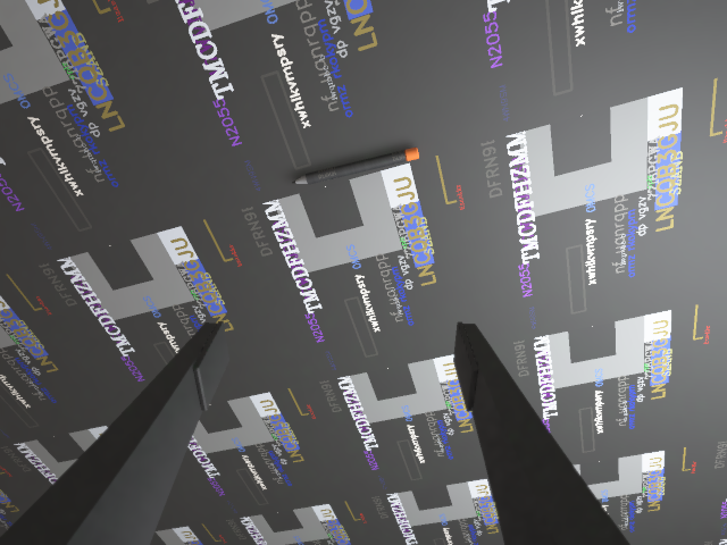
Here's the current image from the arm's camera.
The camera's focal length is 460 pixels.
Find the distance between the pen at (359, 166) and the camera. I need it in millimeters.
386

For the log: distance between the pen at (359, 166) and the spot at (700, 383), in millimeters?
453

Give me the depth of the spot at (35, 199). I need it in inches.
16.4

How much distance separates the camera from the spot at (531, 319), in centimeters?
47.2

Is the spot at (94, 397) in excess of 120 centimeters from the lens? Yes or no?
No

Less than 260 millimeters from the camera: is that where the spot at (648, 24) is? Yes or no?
No

